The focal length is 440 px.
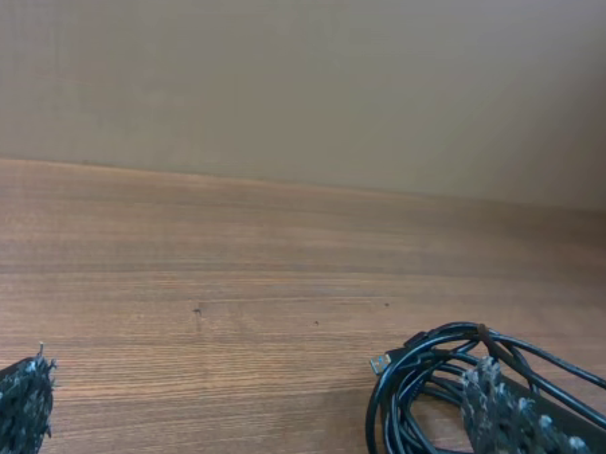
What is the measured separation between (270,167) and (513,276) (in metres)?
0.356

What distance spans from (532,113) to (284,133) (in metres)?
0.418

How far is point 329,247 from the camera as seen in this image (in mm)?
521

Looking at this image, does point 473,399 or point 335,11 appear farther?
point 335,11

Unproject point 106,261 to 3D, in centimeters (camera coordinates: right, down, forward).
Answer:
(-18.4, 3.2, 39.3)

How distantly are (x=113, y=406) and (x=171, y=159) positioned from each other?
1.292 ft

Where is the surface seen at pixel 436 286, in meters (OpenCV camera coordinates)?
(0.148, 0.067, 0.504)

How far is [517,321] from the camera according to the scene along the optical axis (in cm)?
48.2

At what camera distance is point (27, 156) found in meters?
0.533

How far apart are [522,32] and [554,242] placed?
317 millimetres

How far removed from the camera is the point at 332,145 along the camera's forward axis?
66.2 centimetres

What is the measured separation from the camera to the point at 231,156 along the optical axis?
622mm

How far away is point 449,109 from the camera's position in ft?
2.265

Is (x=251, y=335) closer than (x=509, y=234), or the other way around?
(x=251, y=335)

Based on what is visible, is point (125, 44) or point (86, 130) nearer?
point (125, 44)

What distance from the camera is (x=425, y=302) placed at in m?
0.468

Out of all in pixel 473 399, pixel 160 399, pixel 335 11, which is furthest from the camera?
pixel 335 11

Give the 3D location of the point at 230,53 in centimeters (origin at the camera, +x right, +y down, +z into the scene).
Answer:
(-9.3, -22.2, 55.1)

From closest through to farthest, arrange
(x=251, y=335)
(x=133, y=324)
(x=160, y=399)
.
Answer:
(x=160, y=399), (x=133, y=324), (x=251, y=335)

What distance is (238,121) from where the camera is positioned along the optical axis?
0.599 m

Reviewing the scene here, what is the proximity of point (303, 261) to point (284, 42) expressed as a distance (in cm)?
29.0

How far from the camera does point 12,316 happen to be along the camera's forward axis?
1.010 ft

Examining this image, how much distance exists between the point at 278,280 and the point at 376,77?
350 mm
